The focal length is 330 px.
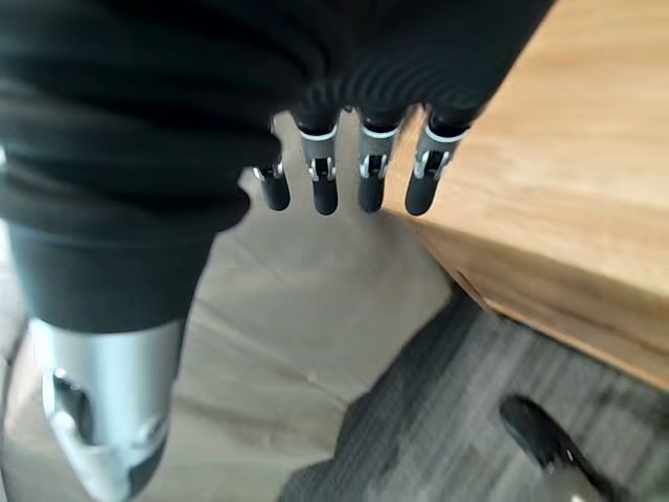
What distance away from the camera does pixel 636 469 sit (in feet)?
1.575

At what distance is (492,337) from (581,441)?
0.689 ft

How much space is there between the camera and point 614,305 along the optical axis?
27.7 cm

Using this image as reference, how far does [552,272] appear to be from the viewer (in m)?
0.284

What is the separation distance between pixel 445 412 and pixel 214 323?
52.5cm

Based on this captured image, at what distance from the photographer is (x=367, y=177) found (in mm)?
159

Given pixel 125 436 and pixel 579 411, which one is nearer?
pixel 125 436

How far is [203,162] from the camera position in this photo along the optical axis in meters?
0.052

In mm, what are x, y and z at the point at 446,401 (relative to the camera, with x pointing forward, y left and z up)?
(680, -263, -275)

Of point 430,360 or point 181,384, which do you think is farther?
point 430,360

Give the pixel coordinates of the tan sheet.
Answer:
(314, 315)

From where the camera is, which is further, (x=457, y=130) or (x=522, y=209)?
(x=522, y=209)

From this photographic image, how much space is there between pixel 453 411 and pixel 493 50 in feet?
2.383

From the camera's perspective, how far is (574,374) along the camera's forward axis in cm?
56.9

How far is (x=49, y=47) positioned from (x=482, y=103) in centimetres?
8.9

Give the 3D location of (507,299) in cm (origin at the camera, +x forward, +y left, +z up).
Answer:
(49.4, -28.2, -4.9)

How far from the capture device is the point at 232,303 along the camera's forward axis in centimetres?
40.0

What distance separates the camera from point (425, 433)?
683 mm
